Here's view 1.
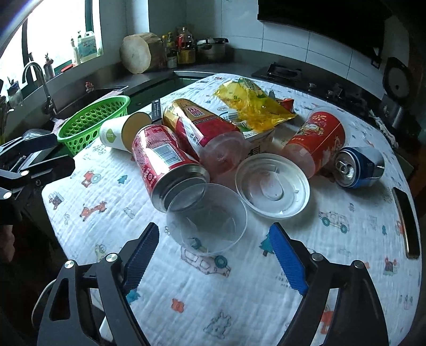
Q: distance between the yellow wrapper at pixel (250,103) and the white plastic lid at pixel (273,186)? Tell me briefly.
The distance is about 4.2 inches.
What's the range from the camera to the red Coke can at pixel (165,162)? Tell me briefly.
Somewhere near 5.7 inches.
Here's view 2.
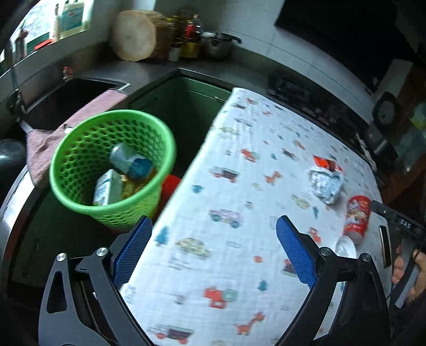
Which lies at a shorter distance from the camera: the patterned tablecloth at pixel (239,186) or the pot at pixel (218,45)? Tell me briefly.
The patterned tablecloth is closer.
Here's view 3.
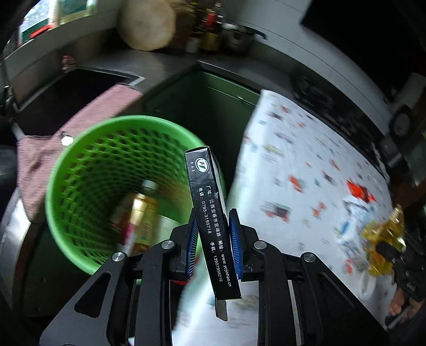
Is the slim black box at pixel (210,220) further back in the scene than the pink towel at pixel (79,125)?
No
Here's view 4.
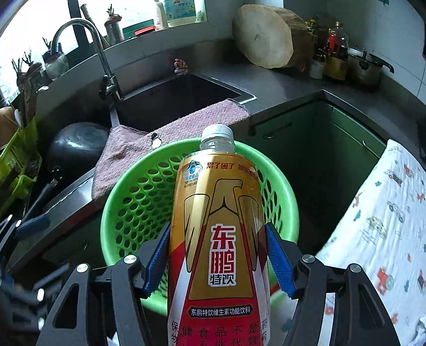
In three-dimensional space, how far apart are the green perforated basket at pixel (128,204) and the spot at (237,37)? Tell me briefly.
My estimate is 33.1 inches.
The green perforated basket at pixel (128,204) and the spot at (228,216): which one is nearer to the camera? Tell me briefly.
Pretty sure it's the spot at (228,216).
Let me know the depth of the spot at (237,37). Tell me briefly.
Looks like 25.4 inches.
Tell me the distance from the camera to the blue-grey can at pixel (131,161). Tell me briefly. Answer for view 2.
14.1 inches or so.
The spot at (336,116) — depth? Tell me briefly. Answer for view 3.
It's about 26.3 inches away.
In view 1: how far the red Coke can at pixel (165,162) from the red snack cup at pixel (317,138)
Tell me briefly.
About 7.4 inches apart.
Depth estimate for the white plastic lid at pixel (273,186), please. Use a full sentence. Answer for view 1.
The white plastic lid at pixel (273,186) sits about 7.7 inches away.
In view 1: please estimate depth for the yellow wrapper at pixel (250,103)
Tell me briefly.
The yellow wrapper at pixel (250,103) sits about 7.2 inches away.
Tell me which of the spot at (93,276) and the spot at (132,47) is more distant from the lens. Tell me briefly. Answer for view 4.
The spot at (132,47) is deeper.
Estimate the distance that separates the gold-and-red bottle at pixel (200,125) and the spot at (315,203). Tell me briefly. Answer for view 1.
Around 7.0 inches, point to point.
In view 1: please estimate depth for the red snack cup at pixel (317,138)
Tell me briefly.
7.0 inches, roughly.
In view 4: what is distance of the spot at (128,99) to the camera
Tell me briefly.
22.3 inches from the camera.
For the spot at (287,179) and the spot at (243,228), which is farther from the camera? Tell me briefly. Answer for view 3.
Farther: the spot at (287,179)
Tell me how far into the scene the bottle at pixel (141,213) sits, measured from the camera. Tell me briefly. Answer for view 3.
It's 12.1 inches away.
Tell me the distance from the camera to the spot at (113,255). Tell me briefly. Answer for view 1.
About 2.7 inches.
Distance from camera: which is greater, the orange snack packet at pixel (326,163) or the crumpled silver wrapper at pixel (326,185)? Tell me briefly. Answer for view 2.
My answer is the orange snack packet.
